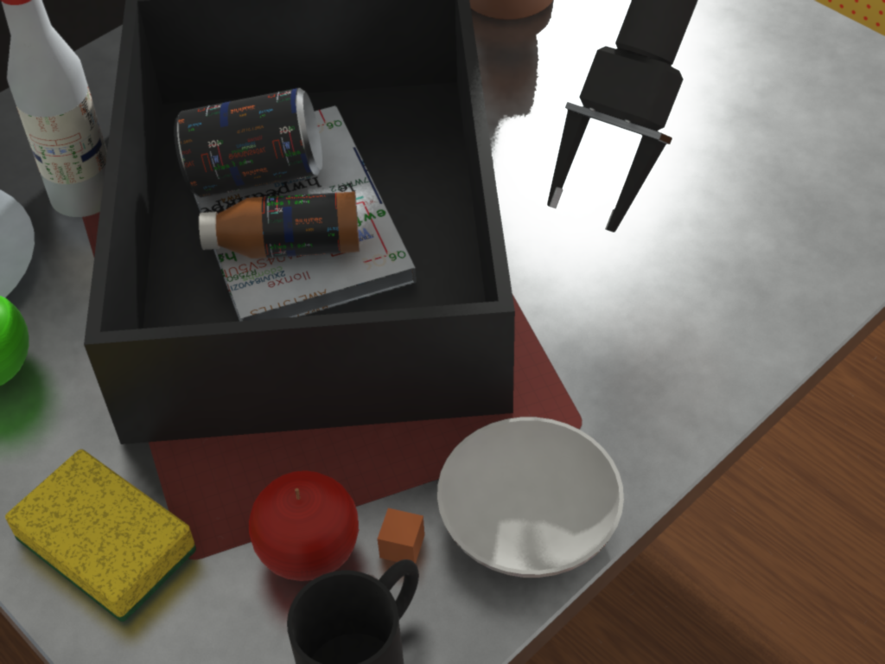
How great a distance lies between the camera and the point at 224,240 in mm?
1092

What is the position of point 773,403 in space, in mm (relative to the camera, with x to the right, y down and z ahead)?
(253, 55, 1036)

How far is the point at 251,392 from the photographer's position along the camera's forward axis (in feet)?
3.254

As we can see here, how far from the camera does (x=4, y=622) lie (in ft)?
5.402

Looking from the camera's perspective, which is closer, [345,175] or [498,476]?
[498,476]

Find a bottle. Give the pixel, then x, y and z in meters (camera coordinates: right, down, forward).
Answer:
(284, 226), at (-0.126, -0.085, 1.081)

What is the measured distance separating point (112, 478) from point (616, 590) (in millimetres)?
840

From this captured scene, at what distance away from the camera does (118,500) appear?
960 mm

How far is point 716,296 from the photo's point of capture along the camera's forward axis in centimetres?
110.7

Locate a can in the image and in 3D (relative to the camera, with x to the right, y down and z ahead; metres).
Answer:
[248, 143], at (-0.159, -0.155, 1.108)

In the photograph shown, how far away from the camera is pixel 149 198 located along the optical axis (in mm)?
1169

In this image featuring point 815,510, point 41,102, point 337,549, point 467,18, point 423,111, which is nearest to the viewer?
point 337,549

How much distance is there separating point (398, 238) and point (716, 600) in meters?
0.746

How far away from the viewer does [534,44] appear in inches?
52.03

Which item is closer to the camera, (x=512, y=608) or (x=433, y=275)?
(x=512, y=608)

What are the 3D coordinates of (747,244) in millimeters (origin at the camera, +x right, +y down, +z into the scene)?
(257, -74, 1143)

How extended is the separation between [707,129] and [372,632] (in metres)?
0.582

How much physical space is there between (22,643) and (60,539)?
0.764 m

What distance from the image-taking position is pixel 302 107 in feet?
3.643
